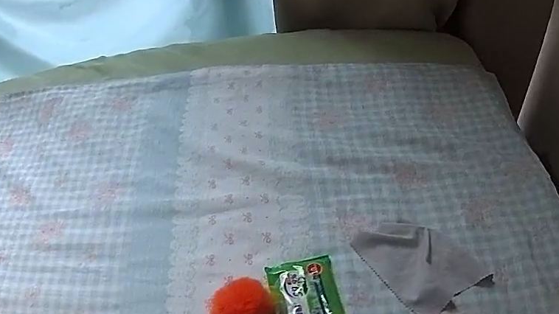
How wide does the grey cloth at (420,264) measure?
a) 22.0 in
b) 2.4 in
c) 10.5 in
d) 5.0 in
d
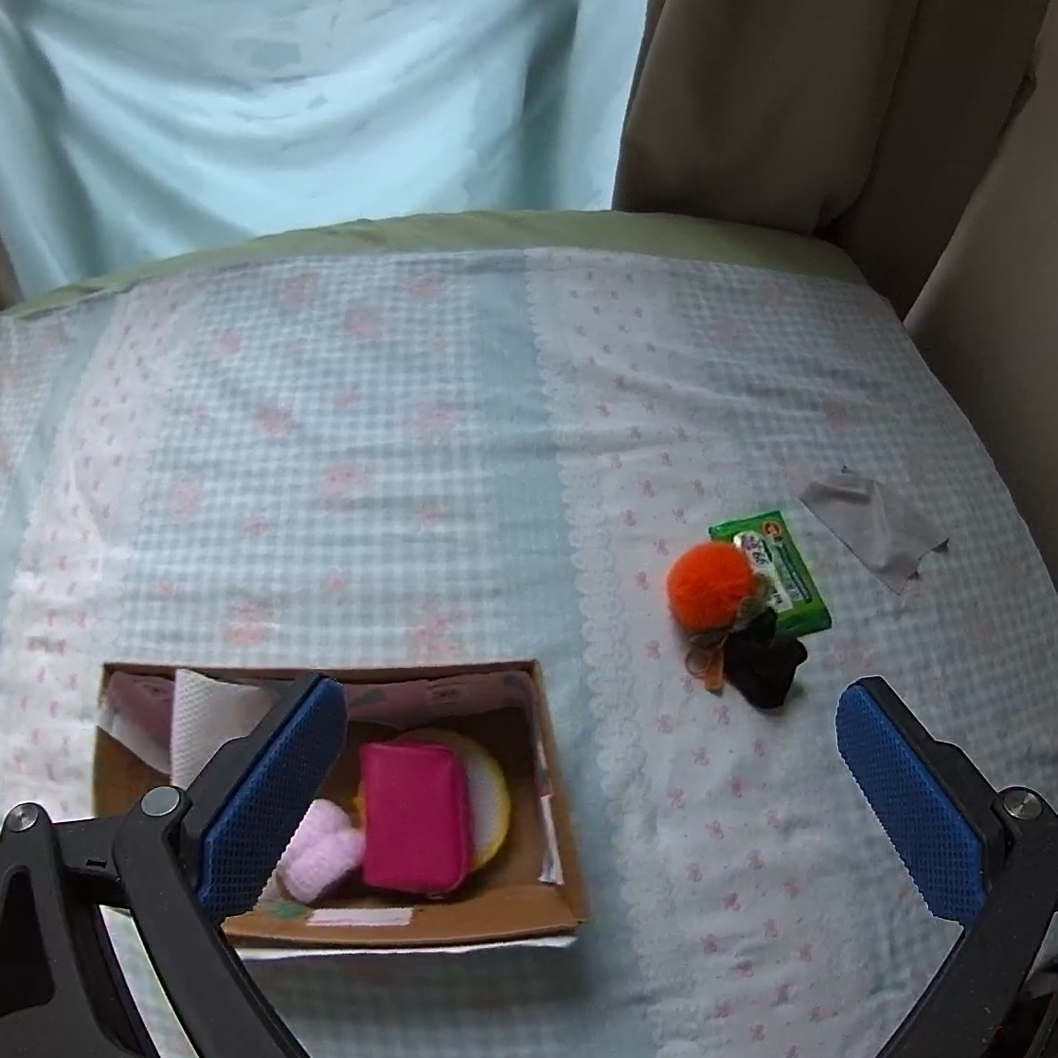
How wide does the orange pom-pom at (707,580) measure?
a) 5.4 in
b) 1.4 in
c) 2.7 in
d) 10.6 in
c
